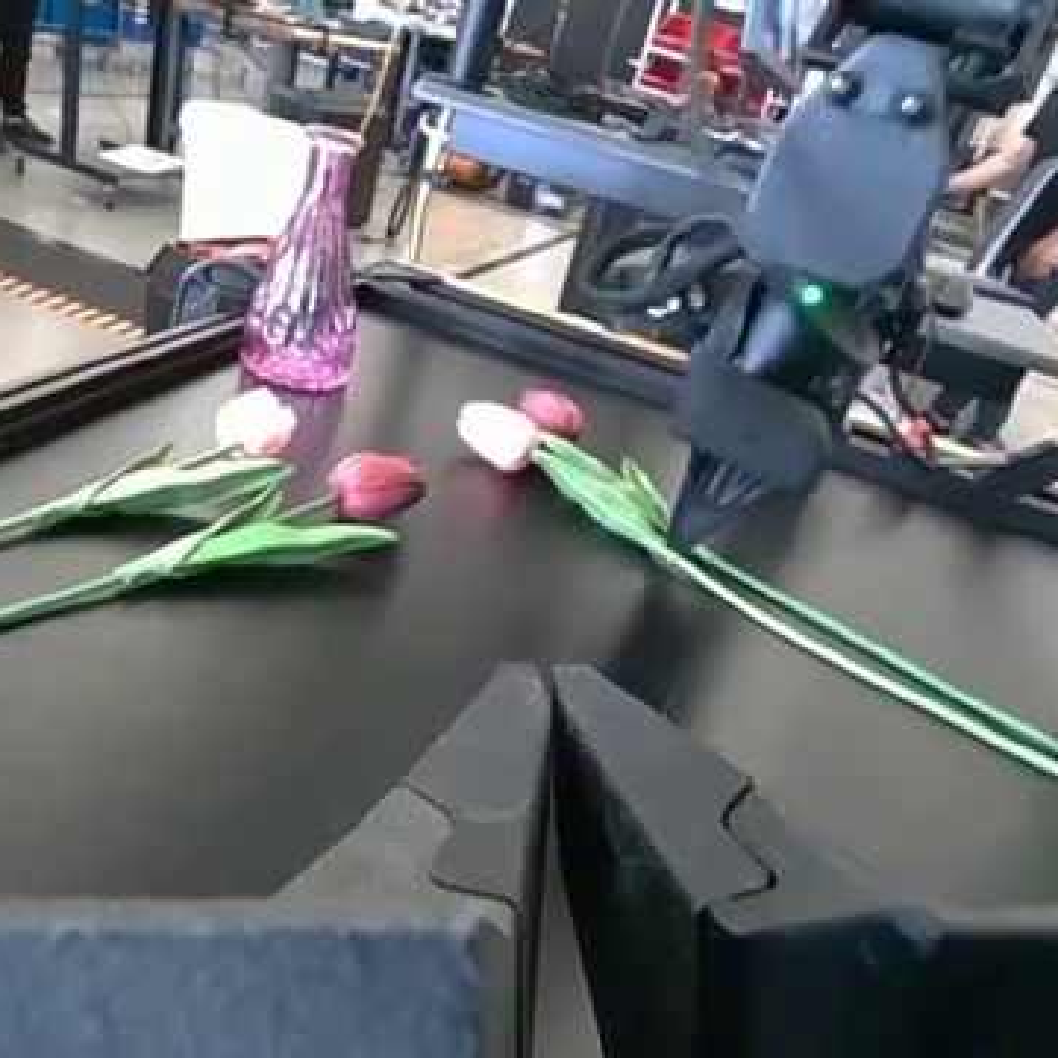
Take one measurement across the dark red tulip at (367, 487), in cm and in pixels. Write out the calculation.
Actual size ≈ 4.5 cm
Opposite edges: (333, 487), (424, 487)
Size in pixels = 424 - 333 = 91 px
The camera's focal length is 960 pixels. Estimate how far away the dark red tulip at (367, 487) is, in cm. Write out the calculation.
Distance from the camera = focal length × actual size / size in pixels = 960 × 4.5 / 91 = 47.5 cm
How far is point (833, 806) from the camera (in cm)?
34.8
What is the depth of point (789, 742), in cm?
37.8
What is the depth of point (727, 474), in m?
0.435
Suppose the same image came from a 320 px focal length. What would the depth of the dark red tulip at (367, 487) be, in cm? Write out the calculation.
Distance from the camera = focal length × actual size / size in pixels = 320 × 4.5 / 91 = 15.8 cm
